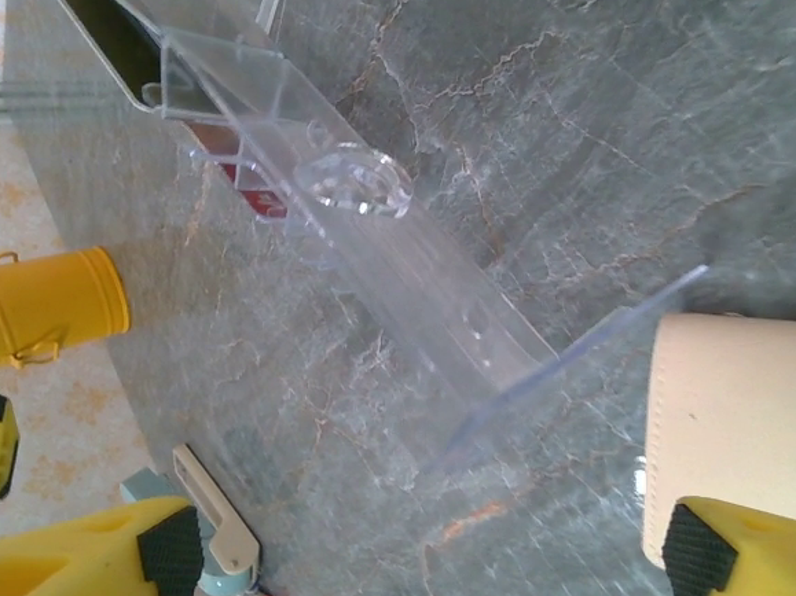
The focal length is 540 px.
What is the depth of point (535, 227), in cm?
17.5
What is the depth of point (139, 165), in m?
0.40
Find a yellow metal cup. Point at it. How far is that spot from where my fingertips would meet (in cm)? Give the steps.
Where the fingertips would meet: pixel (432, 520), depth: about 9.3 cm
Yellow metal cup: pixel (54, 302), depth: about 48.3 cm
Ahead = object depth - fingertip depth = 48.3 - 9.3 = 39.0 cm
Right of the fingertips: about -34.2 cm
Down from the fingertips: about -4.9 cm
Straight-line distance = sqrt(ahead^2 + right^2 + down^2) = sqrt(39.0^2 + (-34.2)^2 + (-4.9)^2) = 52.1 cm
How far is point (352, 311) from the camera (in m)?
0.26
